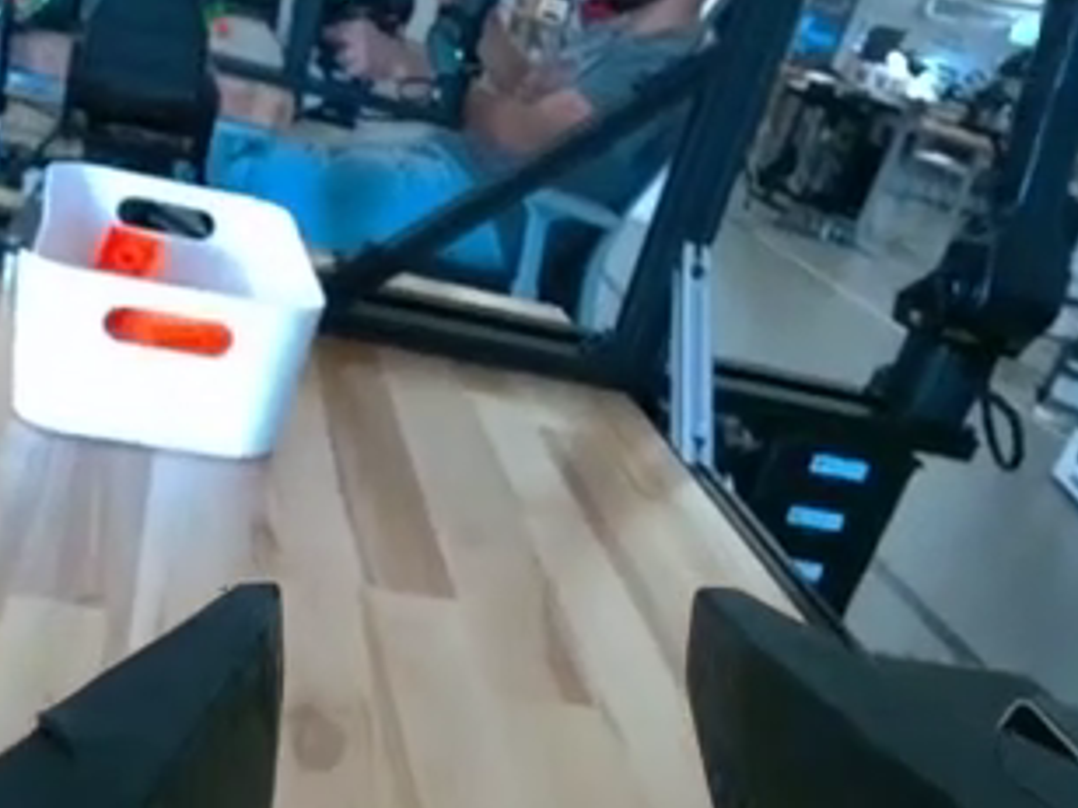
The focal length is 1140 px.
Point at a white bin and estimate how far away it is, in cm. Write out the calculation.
Location: (141, 397)
Endpoints: (10, 284), (308, 348)
Size in pixels = √((308 - 10)² + (348 - 284)²) = 305 px
Actual size ≈ 13.5 cm
Distance from the camera = focal length × actual size / size in pixels = 1140 × 13.5 / 305 = 50.5 cm
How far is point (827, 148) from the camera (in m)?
4.336
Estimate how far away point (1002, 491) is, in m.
3.850
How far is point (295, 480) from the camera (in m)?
0.547
